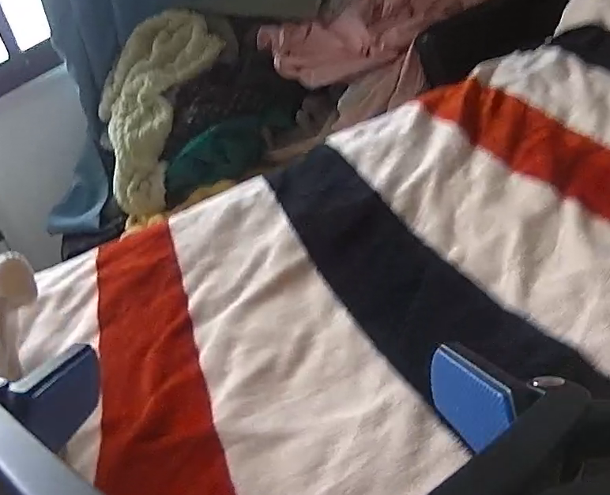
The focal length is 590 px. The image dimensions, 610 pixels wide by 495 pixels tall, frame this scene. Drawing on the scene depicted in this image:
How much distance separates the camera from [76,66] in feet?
4.82

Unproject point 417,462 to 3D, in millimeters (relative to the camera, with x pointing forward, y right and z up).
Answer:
(285, 58, -110)

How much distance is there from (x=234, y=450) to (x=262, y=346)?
0.11 meters

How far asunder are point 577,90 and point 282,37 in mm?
880

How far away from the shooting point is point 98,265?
61.8 centimetres

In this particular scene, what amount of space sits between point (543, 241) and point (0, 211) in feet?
5.21

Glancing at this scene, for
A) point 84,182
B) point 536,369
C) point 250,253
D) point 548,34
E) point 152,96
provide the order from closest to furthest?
point 536,369
point 250,253
point 548,34
point 152,96
point 84,182

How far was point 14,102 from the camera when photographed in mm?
1537

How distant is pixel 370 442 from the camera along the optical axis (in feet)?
1.01

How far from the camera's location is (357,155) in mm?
626

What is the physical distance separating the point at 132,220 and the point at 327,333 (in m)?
0.98

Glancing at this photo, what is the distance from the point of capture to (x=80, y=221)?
4.552 feet

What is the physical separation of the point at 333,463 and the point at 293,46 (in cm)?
114.9

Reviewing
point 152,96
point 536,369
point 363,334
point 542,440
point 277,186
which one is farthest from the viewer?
point 152,96

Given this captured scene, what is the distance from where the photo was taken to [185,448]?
348mm

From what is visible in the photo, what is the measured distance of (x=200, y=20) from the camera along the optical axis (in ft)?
4.65

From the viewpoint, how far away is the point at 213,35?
139.8 centimetres

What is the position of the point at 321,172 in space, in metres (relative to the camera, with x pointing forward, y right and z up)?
(0.624, 0.018, 0.080)

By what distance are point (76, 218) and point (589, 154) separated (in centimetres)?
125.0

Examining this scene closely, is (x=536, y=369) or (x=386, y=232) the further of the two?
(x=386, y=232)

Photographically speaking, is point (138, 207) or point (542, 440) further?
point (138, 207)

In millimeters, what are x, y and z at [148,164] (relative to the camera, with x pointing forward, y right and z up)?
(1278, -350, 185)

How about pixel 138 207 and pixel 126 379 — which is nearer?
pixel 126 379
